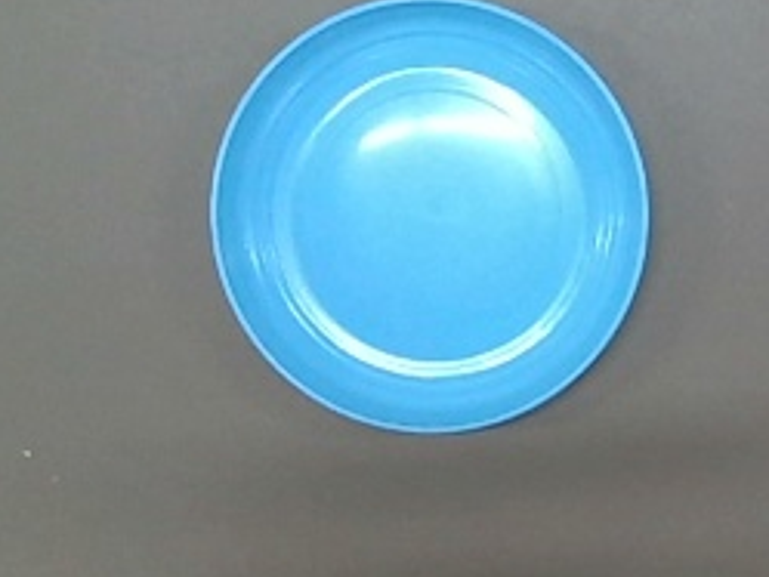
The blue plate @ (427, 186) has a width of 199 mm.
The z-distance from the camera to the blue plate @ (427, 186) is 559 mm.
